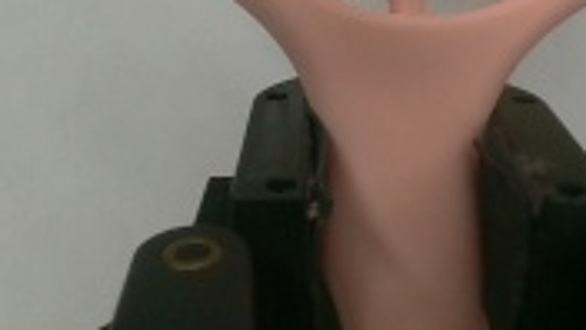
Question: Work out which of the spot at pixel <311, 305> and the spot at pixel <111, 8> is closer to the camera.
Answer: The spot at pixel <311, 305> is closer.

Question: Work out which of the spot at pixel <441, 188> and the spot at pixel <151, 115> is closer to the camera.
Answer: The spot at pixel <441, 188> is closer.

Question: Work out which of the spot at pixel <484, 268> and the spot at pixel <174, 168> is closer to the camera.
Answer: The spot at pixel <484, 268> is closer.

Question: Calculate the distance from the spot at pixel <547, 235> to the spot at pixel <174, 168>.
Answer: It comes to 0.138 meters.

Question: What depth would a depth sensor at the camera report for the spot at pixel <547, 235>?
Answer: Somewhere near 0.073 meters.

